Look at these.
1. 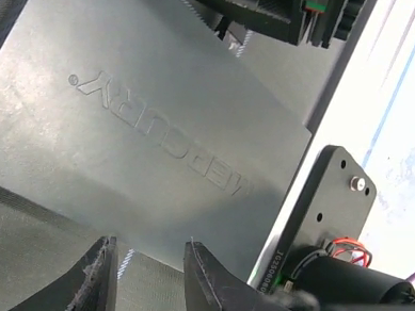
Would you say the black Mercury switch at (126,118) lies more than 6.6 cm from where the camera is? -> yes
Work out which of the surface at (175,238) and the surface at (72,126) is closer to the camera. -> The surface at (72,126) is in front.
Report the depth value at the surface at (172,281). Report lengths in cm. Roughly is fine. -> The depth is 22 cm.
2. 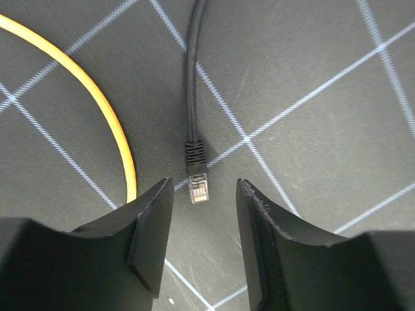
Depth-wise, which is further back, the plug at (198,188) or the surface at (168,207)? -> The more distant is the plug at (198,188).
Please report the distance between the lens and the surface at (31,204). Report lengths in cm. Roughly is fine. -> Close to 17 cm.
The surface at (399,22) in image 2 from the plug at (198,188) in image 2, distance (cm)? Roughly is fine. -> 17 cm
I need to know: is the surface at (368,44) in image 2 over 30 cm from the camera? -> no
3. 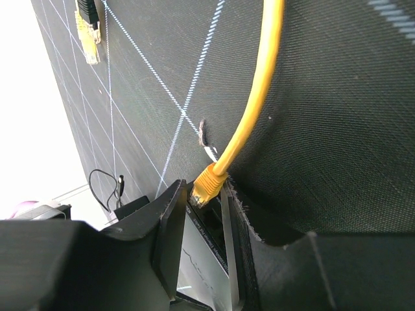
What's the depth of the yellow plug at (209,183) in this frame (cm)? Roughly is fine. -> Somewhere near 14 cm.
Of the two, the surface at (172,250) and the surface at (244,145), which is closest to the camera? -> The surface at (172,250) is the nearer one.
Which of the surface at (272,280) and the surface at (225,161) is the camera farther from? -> The surface at (225,161) is deeper.
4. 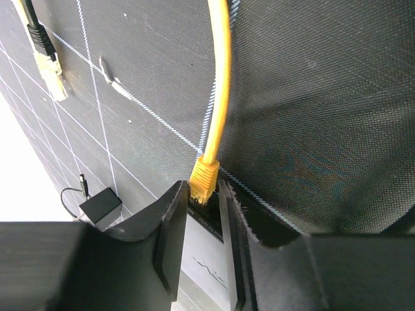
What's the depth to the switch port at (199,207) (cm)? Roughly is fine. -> Depth: 15 cm.
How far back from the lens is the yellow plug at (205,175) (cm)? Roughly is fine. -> Estimated at 13 cm.
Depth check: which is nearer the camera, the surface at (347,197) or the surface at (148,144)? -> That's the surface at (347,197).
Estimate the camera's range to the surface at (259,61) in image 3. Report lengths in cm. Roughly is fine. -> About 9 cm.
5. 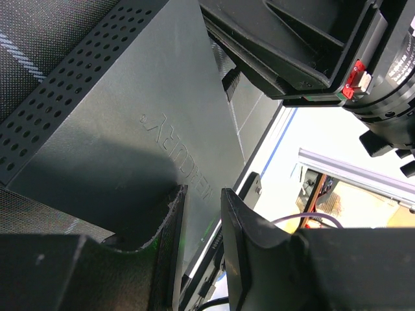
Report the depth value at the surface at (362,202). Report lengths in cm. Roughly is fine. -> I'd say 293 cm.
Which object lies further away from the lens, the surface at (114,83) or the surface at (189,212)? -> The surface at (189,212), it's more distant.
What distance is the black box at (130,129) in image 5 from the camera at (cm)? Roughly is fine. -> 10 cm.
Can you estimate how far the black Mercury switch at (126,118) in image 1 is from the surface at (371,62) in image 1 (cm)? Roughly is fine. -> It comes to 22 cm.
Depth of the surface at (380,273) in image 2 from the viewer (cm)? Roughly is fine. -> The surface at (380,273) in image 2 sits about 3 cm away.
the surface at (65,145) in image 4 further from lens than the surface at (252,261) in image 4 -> yes
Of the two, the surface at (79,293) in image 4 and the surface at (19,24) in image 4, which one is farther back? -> I think the surface at (19,24) in image 4.
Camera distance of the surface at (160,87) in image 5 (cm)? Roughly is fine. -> 11 cm or so.
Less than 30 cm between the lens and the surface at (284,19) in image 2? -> yes
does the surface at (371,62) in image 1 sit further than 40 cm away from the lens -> no
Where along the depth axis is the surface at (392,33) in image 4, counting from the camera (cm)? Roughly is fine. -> Maybe 6 cm.
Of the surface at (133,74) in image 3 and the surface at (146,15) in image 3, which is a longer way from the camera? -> I'd go with the surface at (133,74) in image 3.
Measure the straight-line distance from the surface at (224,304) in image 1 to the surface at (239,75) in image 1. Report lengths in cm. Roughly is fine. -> 13 cm
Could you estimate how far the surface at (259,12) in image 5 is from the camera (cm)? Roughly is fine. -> It's roughly 12 cm from the lens.
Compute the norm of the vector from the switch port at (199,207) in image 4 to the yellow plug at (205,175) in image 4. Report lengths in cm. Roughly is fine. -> About 3 cm.
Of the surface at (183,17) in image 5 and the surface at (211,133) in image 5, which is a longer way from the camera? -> The surface at (211,133) in image 5 lies farther out.
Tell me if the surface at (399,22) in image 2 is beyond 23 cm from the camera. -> no
